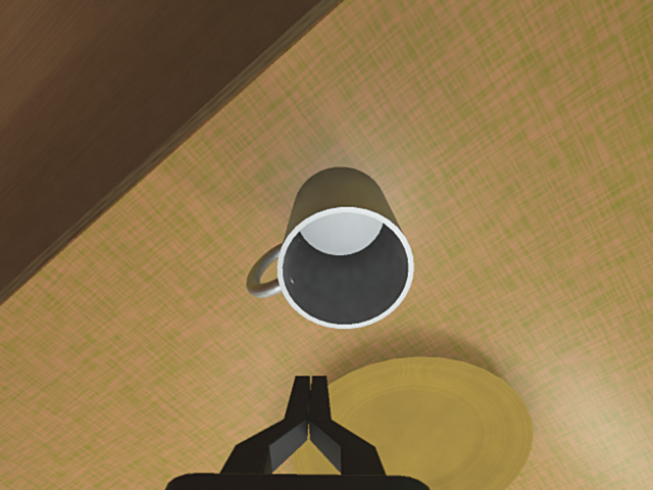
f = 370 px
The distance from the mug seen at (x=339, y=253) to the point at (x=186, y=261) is 14.0 cm.
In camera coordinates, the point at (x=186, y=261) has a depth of 34.0 cm.
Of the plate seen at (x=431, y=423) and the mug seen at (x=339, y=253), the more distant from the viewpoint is the plate.
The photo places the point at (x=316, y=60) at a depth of 27.4 cm.
